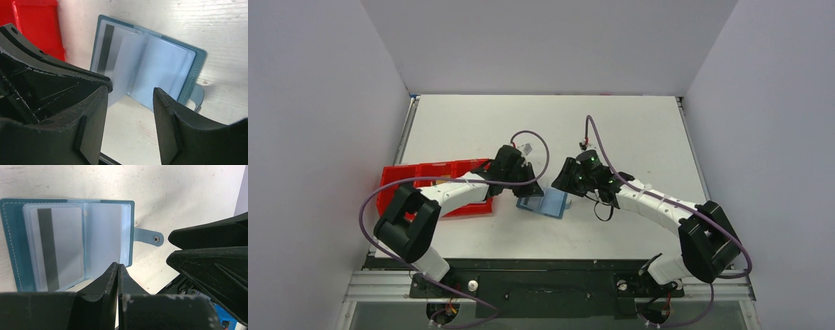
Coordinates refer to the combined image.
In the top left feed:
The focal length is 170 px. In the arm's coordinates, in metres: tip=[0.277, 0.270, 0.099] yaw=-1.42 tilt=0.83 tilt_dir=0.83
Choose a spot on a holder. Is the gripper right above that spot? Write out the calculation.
Holder: at (189, 77)
Going straight down, the gripper lands at: (171, 68)
Error right in the picture ≈ 0.023 m
Error up in the picture ≈ -0.009 m
Picture right, in the arm's axes = (cos(yaw), sin(yaw)) = (cos(-1.42), sin(-1.42)) = (0.150, -0.989)
Picture up, in the arm's axes = (-sin(yaw), cos(yaw)) = (0.989, 0.150)
Move = error right × picture right + error up × picture up = 0.023 × (0.150, -0.989) + (-0.009) × (0.989, 0.150) = (-0.005, -0.024) m
New position = tip + move = (0.277, 0.270) + (-0.005, -0.024) = (0.272, 0.246) m
Distance to move = √((-0.005)² + (-0.024)²) = 0.025 m
Lined up (within 0.02 m)? 0.025 ≥ 0.02, so no
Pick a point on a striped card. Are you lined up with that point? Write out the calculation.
Striped card: at (105, 49)
Going straight down, the gripper lands at: (171, 68)
Error right in the picture ≈ -0.104 m
Error up in the picture ≈ 0.016 m
Picture right, in the arm's axes = (cos(yaw), sin(yaw)) = (cos(-1.42), sin(-1.42)) = (0.150, -0.989)
Picture up, in the arm's axes = (-sin(yaw), cos(yaw)) = (0.989, 0.150)
Move = error right × picture right + error up × picture up = -0.104 × (0.150, -0.989) + 0.016 × (0.989, 0.150) = (0.000, 0.105) m
New position = tip + move = (0.277, 0.270) + (0.000, 0.105) = (0.277, 0.375) m
Distance to move = √(0.000² + 0.105²) = 0.105 m
Lined up (within 0.02 m)? 0.105 ≥ 0.02, so no
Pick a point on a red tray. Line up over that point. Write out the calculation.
Red tray: at (29, 17)
Going straight down, the gripper lands at: (171, 68)
Error right in the picture ≈ -0.225 m
Error up in the picture ≈ 0.065 m
Picture right, in the arm's axes = (cos(yaw), sin(yaw)) = (cos(-1.42), sin(-1.42)) = (0.150, -0.989)
Picture up, in the arm's axes = (-sin(yaw), cos(yaw)) = (0.989, 0.150)
Move = error right × picture right + error up × picture up = -0.225 × (0.150, -0.989) + 0.065 × (0.989, 0.150) = (0.031, 0.232) m
New position = tip + move = (0.277, 0.270) + (0.031, 0.232) = (0.308, 0.502) m
Distance to move = √(0.031² + 0.232²) = 0.234 m
Lined up before the move (within 0.02 m)? 0.234 ≥ 0.02, so no
